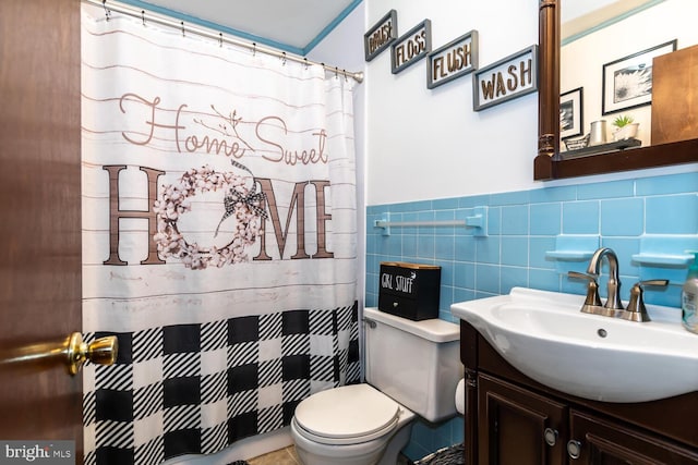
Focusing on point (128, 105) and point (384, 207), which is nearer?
point (128, 105)

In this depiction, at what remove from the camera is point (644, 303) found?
0.89 metres

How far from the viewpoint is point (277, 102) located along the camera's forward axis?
5.79ft

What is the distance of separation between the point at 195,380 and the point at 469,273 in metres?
1.25

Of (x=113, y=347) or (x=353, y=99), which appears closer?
(x=113, y=347)

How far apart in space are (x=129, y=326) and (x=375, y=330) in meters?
1.01

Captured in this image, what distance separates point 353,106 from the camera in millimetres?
2025

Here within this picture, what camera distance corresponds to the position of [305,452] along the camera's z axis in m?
1.27

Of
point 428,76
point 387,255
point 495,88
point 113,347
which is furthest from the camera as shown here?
point 387,255

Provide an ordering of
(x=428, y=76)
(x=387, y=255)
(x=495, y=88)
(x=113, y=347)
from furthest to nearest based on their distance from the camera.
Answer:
(x=387, y=255) → (x=428, y=76) → (x=495, y=88) → (x=113, y=347)

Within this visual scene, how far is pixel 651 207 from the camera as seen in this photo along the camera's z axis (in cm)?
91

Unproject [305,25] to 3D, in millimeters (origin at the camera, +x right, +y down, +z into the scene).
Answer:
(-269, -1294, 2207)

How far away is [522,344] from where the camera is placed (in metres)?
0.76

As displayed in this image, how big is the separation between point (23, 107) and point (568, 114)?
49.9 inches

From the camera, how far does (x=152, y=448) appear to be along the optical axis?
1475mm

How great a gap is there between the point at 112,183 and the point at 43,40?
1.05 metres

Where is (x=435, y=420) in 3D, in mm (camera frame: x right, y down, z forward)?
(317, 691, 1294)

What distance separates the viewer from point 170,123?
1508 millimetres

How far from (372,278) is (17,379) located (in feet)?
5.19

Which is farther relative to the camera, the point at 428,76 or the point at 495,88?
the point at 428,76

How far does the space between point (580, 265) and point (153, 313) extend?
1.58 meters

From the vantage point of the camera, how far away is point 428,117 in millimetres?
1562

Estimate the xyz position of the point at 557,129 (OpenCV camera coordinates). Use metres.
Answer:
(0.65, -0.32, 1.09)
